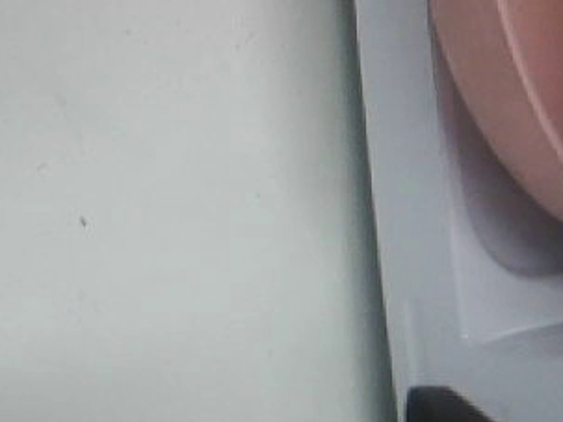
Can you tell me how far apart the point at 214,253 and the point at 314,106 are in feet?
0.192

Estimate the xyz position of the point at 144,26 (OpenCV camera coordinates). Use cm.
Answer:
(-3.7, -5.0, 24.8)

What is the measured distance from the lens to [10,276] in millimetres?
221

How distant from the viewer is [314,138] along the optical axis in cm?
28.9

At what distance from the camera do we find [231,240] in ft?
0.881

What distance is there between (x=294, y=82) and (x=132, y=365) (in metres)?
0.099

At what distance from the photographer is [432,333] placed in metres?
0.265

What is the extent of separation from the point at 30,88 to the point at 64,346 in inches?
2.59

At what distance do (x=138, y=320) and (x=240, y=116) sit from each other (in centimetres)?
6.7

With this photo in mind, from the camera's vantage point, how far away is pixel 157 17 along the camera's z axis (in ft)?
0.823

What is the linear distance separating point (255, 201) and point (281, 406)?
0.204 ft

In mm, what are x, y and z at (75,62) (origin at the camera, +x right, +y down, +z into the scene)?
(-53, -38, 234)

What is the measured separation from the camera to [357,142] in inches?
11.88

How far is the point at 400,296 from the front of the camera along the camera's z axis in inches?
10.68

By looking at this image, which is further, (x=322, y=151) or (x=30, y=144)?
(x=322, y=151)

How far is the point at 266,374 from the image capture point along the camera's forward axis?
0.277 meters

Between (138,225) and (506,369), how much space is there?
103 millimetres

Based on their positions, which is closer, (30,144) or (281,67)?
(30,144)

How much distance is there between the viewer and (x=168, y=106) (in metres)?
0.253

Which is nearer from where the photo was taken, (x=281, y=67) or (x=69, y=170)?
(x=69, y=170)

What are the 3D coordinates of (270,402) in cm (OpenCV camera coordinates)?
(-0.3, 5.7, 27.8)
